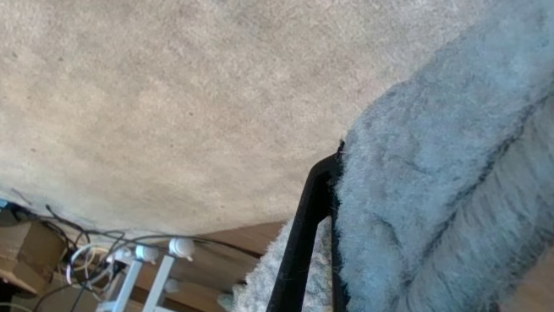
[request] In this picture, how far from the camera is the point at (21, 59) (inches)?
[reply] Around 22.9 in
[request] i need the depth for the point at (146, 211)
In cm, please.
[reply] Around 98.4 cm
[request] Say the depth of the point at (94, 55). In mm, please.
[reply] Around 521 mm
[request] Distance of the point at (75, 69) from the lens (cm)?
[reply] Around 56.4 cm
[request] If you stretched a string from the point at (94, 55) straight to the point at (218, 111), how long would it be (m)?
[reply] Around 0.122 m
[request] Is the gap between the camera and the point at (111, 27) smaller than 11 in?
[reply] No
